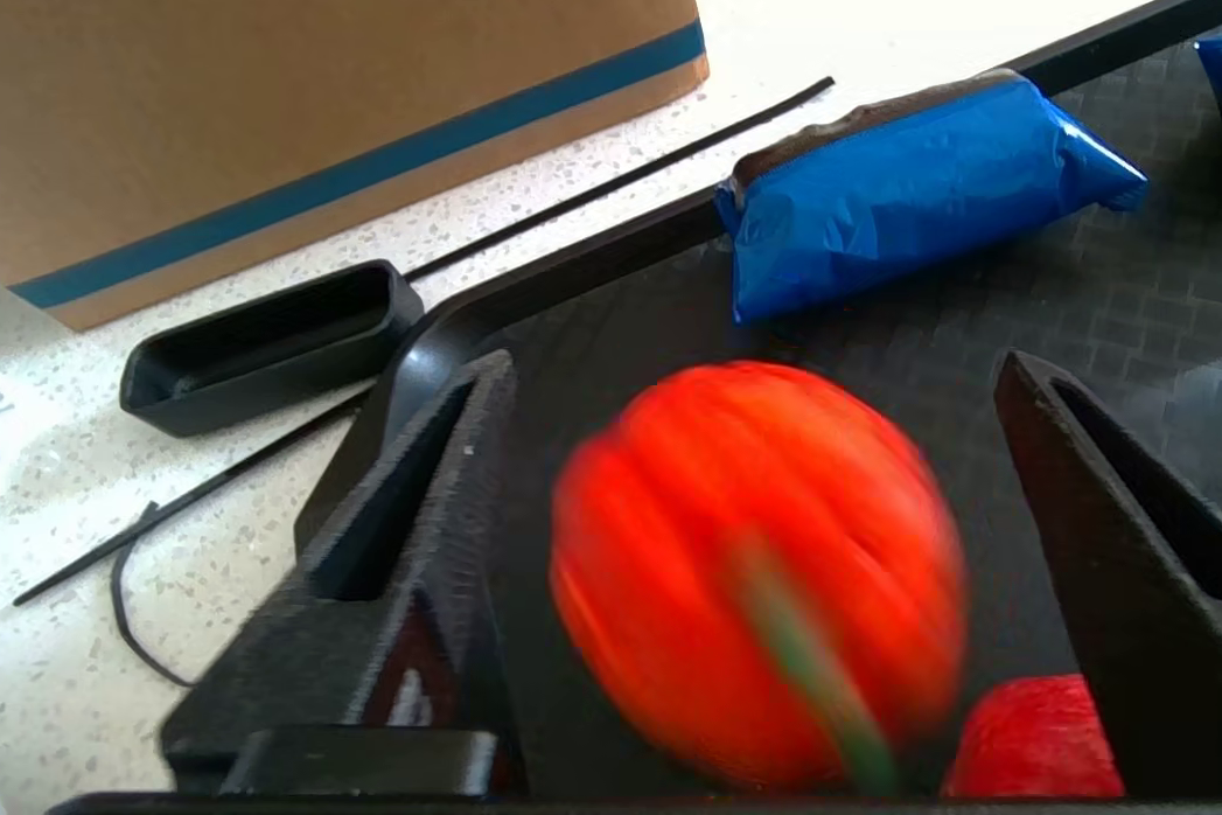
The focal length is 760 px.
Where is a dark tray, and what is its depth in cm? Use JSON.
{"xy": [307, 340], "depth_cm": 27.5}
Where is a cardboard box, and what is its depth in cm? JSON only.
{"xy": [198, 116], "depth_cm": 25.1}
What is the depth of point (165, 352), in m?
0.261
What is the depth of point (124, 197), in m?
0.266
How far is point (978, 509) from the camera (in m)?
0.199
